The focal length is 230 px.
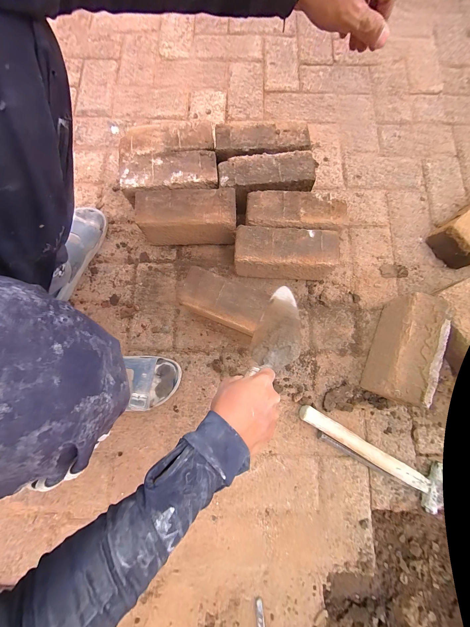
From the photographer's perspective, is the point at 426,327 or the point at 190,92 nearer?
the point at 426,327

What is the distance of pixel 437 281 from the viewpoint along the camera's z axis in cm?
56.9

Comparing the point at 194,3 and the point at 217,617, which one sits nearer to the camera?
the point at 194,3

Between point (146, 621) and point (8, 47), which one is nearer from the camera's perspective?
point (8, 47)

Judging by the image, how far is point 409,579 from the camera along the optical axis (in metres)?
0.519

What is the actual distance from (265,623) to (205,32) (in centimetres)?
152.5

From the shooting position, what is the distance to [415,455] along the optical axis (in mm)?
498

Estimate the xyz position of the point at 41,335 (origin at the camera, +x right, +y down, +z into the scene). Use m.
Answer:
(-0.101, 0.011, 0.120)

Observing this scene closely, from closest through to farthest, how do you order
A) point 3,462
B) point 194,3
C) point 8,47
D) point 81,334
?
point 3,462
point 81,334
point 8,47
point 194,3

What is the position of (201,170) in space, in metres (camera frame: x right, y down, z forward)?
(-0.073, -0.311, 0.502)

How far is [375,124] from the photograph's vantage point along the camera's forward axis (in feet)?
2.185

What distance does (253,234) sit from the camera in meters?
0.471

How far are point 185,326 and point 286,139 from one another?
482mm

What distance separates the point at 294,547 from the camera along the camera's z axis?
462mm

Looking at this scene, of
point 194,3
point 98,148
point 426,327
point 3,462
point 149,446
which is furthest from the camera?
point 98,148

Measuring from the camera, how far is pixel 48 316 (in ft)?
0.416

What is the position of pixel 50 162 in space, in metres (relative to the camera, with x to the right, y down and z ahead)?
(-0.219, -0.179, 0.273)

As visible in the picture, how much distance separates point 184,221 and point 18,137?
0.874ft

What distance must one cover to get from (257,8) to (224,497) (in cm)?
74.9

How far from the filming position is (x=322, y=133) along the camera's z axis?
0.658 metres

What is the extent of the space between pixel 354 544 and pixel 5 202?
0.805 meters

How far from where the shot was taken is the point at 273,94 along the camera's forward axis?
68.6 centimetres

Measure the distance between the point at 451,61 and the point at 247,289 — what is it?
1.017 meters
